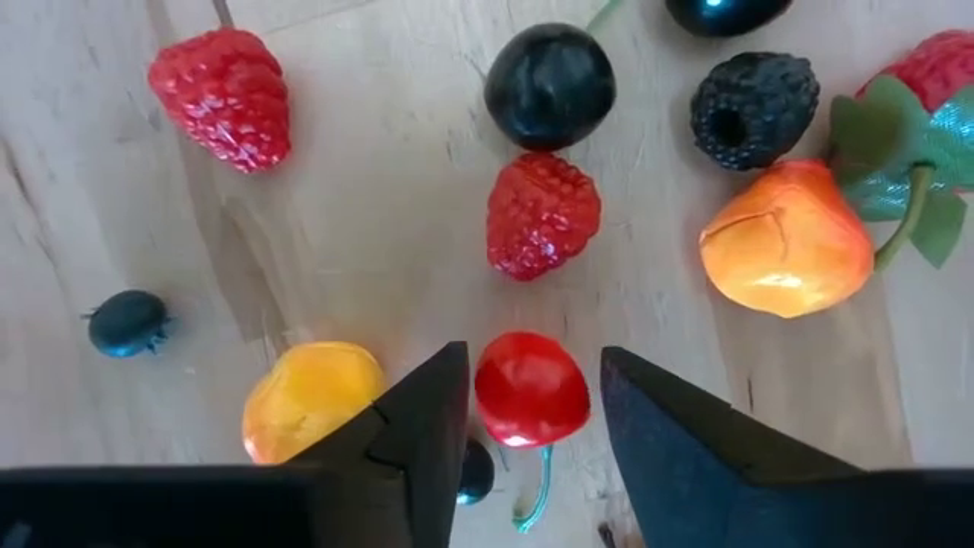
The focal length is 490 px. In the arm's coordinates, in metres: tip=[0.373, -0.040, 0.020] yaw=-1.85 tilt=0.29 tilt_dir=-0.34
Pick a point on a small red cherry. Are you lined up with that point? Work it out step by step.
Small red cherry: pixel (531, 387)
Where the gripper would land: (536, 364)
Offset right in the picture ≈ -0.002 m
Offset up in the picture ≈ -0.002 m
Picture right, in the arm's axes = (cos(yaw), sin(yaw)) = (cos(-1.85), sin(-1.85)) = (-0.276, -0.961)
Picture up, in the arm's axes = (-sin(yaw), cos(yaw)) = (0.961, -0.276)
Move = offset right · picture right + offset up · picture up = -0.002 · (-0.276, -0.961) + (-0.002) · (0.961, -0.276) = (-0.001, 0.002) m
New position = tip + move = (0.373, -0.040) + (-0.001, 0.002) = (0.372, -0.038) m
Distance to move = √((-0.001)² + 0.002²) = 0.002 m
Lined up (within 0.02 m)? 0.002 < 0.02, so yes
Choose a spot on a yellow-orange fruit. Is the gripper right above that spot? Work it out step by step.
Yellow-orange fruit: pixel (312, 399)
Where the gripper would land: (536, 364)
Offset right in the picture ≈ -0.045 m
Offset up in the picture ≈ -0.003 m
Picture right, in the arm's axes = (cos(yaw), sin(yaw)) = (cos(-1.85), sin(-1.85)) = (-0.276, -0.961)
Picture up, in the arm's axes = (-sin(yaw), cos(yaw)) = (0.961, -0.276)
Move = offset right · picture right + offset up · picture up = -0.045 · (-0.276, -0.961) + (-0.003) · (0.961, -0.276) = (0.010, 0.044) m
New position = tip + move = (0.373, -0.040) + (0.010, 0.044) = (0.383, 0.004) m
Distance to move = √(0.010² + 0.044²) = 0.045 m
Lined up (within 0.02 m)? 0.045 ≥ 0.02, so no
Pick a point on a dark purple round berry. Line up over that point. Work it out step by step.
Dark purple round berry: pixel (550, 84)
Where the gripper would land: (536, 364)
Offset right in the picture ≈ 0.001 m
Offset up in the picture ≈ 0.057 m
Picture right, in the arm's axes = (cos(yaw), sin(yaw)) = (cos(-1.85), sin(-1.85)) = (-0.276, -0.961)
Picture up, in the arm's axes = (-sin(yaw), cos(yaw)) = (0.961, -0.276)
Move = offset right · picture right + offset up · picture up = 0.001 · (-0.276, -0.961) + 0.057 · (0.961, -0.276) = (0.055, -0.017) m
New position = tip + move = (0.373, -0.040) + (0.055, -0.017) = (0.428, -0.057) m
Distance to move = √(0.055² + (-0.017)²) = 0.058 m
Lined up already (within 0.02 m)? 0.058 ≥ 0.02, so no
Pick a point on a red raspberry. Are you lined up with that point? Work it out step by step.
Red raspberry: pixel (542, 216)
Where the gripper would land: (536, 364)
Offset right in the picture ≈ 0.000 m
Offset up in the picture ≈ 0.032 m
Picture right, in the arm's axes = (cos(yaw), sin(yaw)) = (cos(-1.85), sin(-1.85)) = (-0.276, -0.961)
Picture up, in the arm's axes = (-sin(yaw), cos(yaw)) = (0.961, -0.276)
Move = offset right · picture right + offset up · picture up = 0.000 · (-0.276, -0.961) + 0.032 · (0.961, -0.276) = (0.031, -0.009) m
New position = tip + move = (0.373, -0.040) + (0.031, -0.009) = (0.404, -0.049) m
Distance to move = √(0.031² + (-0.009)²) = 0.032 m
Lined up (within 0.02 m)? 0.032 ≥ 0.02, so no
